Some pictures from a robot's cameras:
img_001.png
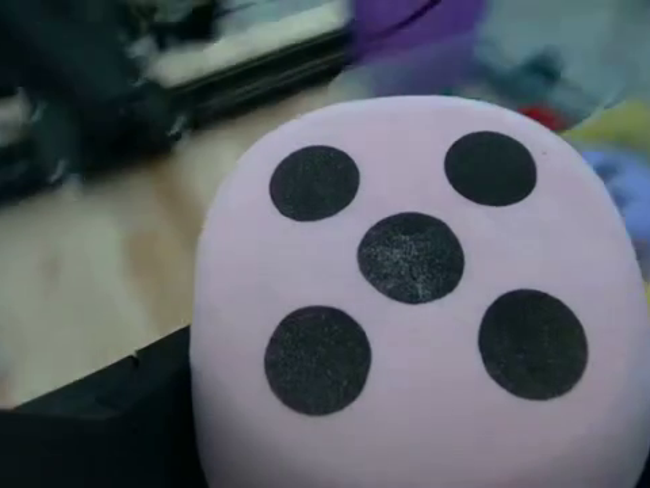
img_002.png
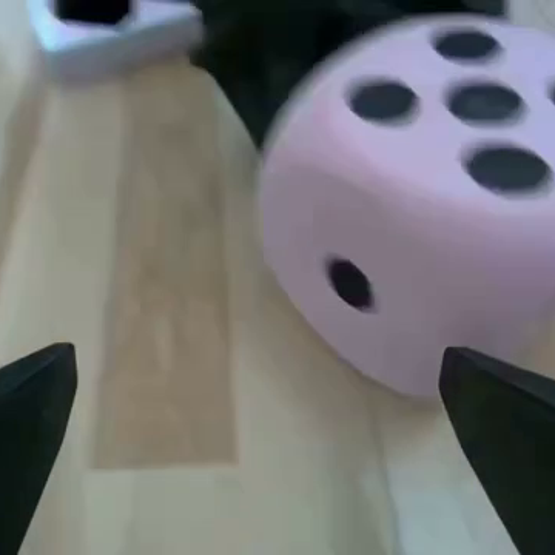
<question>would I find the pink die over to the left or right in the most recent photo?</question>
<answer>right</answer>
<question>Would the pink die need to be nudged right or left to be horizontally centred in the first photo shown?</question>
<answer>left</answer>
